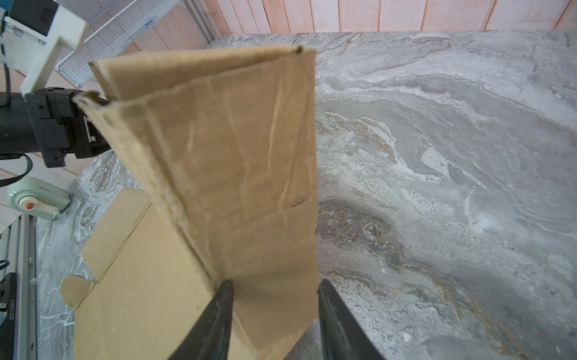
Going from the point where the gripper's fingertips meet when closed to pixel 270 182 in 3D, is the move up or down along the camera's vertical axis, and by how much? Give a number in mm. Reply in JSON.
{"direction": "up", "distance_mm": 48}

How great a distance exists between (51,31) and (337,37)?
417mm

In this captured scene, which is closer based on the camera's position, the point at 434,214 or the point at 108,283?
the point at 434,214

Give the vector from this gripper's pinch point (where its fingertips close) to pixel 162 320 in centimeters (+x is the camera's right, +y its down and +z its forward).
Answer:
(-13.0, 10.9, 14.3)

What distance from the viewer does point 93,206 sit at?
1.418 ft

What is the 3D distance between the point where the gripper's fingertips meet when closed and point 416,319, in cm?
14.6

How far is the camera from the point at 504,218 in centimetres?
17.3

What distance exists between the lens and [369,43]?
0.354 metres

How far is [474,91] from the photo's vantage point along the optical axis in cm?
23.9

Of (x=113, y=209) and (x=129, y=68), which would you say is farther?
(x=113, y=209)

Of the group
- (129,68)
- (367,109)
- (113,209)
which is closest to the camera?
(129,68)

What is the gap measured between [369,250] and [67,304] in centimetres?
44.8

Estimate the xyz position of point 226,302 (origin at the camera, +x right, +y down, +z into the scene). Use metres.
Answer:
(-0.019, 0.047, 0.079)

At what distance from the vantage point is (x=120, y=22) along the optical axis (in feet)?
1.536

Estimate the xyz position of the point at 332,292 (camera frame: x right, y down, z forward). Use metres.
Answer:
(0.023, 0.044, 0.081)

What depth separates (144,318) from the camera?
0.817 feet

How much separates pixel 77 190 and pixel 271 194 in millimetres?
638

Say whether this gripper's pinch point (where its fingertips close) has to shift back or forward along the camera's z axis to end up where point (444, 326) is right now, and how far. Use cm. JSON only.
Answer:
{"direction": "forward", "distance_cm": 6.0}

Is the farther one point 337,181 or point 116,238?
point 116,238

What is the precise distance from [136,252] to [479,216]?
1.385 ft

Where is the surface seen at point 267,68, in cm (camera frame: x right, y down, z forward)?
(-0.2, -2.9, 5.7)

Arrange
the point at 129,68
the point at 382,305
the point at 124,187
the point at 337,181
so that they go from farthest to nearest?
the point at 124,187, the point at 337,181, the point at 382,305, the point at 129,68

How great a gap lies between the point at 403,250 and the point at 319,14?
0.446 metres

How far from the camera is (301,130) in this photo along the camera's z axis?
0.228ft

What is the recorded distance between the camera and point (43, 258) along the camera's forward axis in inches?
15.92

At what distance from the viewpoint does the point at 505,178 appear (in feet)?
0.612

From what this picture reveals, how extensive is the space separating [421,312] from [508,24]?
14.25 inches
